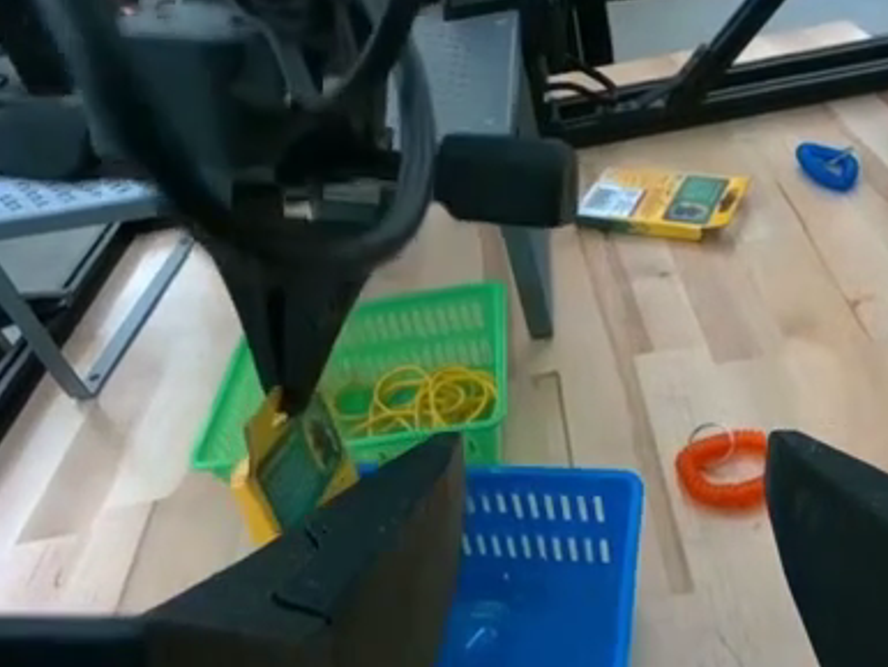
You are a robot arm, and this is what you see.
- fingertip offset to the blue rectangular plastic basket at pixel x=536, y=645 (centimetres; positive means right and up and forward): (-1.7, -17.4, 14.9)
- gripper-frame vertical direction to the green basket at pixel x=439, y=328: down
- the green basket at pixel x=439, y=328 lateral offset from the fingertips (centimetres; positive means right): -7.6
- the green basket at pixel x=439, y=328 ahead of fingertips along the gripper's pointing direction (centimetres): 31.3
